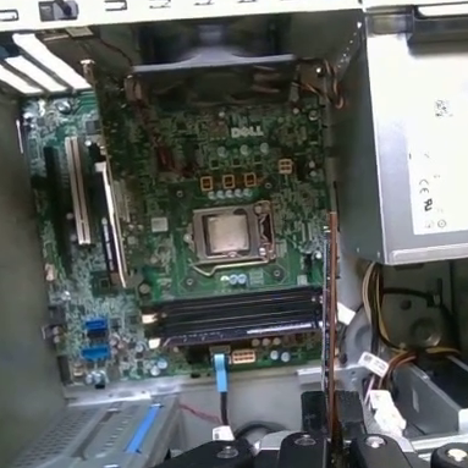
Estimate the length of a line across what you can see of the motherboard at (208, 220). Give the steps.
True size ≈ 24.3 cm
Opposite edges: (40, 238), (327, 208)
Size in the image = √((327 − 40)² + (238 − 208)²) = 289 px
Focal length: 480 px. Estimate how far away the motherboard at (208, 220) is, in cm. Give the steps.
Depth = focal length × true size ÷ size in the image = 480 × 24.3 ÷ 289 = 40.4 cm
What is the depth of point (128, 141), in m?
0.39
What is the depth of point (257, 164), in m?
0.41
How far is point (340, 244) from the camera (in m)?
0.43
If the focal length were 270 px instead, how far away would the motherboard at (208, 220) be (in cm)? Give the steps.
Depth = focal length × true size ÷ size in the image = 270 × 24.3 ÷ 289 = 22.7 cm
